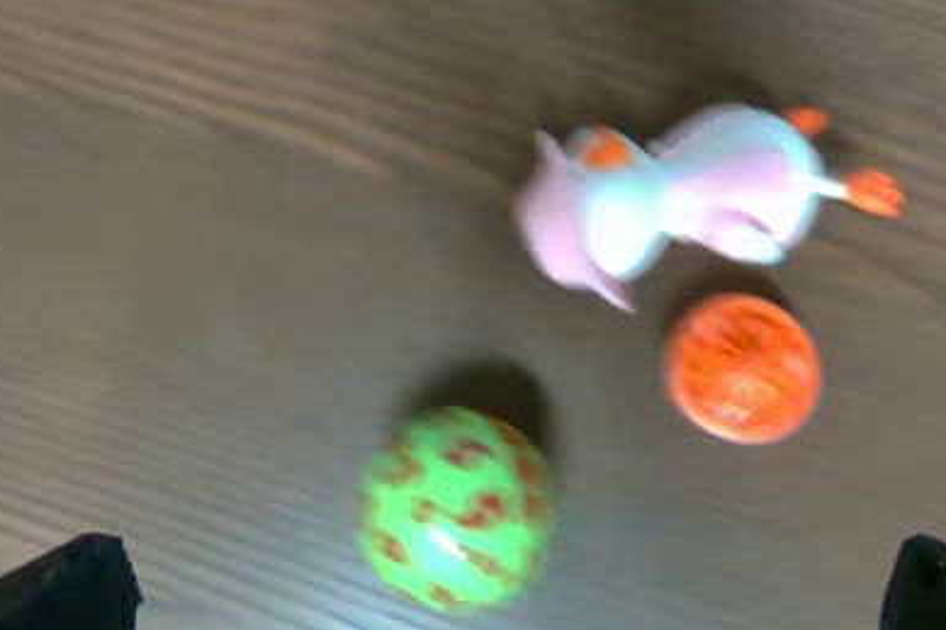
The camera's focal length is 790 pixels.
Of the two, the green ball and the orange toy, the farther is the orange toy.
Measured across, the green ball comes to 62 millimetres.
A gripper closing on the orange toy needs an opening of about 56 millimetres.
